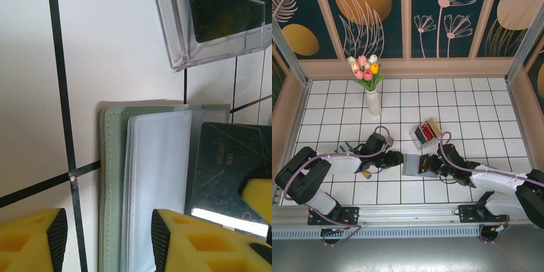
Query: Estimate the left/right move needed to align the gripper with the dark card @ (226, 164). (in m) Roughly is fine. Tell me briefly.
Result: Just about 0.08 m to the right.
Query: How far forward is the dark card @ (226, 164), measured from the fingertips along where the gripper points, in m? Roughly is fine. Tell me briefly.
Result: 0.06 m forward.
